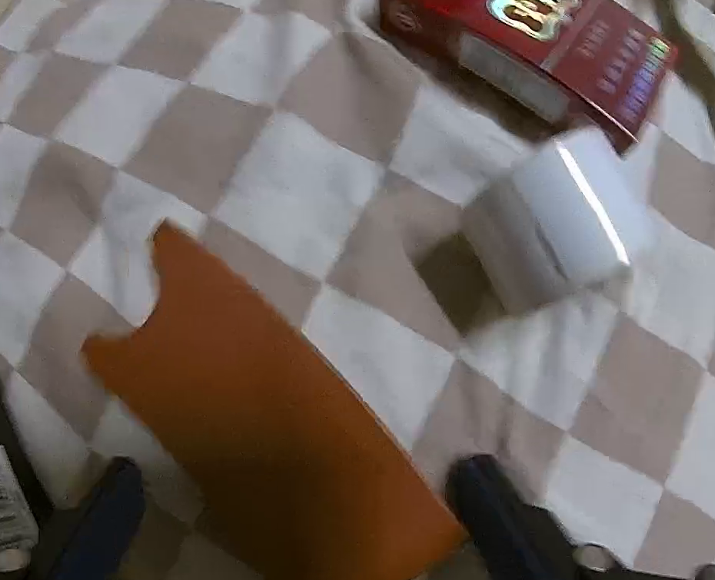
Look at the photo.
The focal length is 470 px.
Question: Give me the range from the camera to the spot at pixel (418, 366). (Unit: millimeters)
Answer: 122 mm.

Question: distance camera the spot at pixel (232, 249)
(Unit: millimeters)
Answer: 131 mm.

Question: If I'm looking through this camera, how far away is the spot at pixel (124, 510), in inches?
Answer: 3.6 in.

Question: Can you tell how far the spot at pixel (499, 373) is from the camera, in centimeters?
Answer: 12.1 cm.

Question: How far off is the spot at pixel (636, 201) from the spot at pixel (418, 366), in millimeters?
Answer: 69 mm.

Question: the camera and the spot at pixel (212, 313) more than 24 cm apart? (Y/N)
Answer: N.

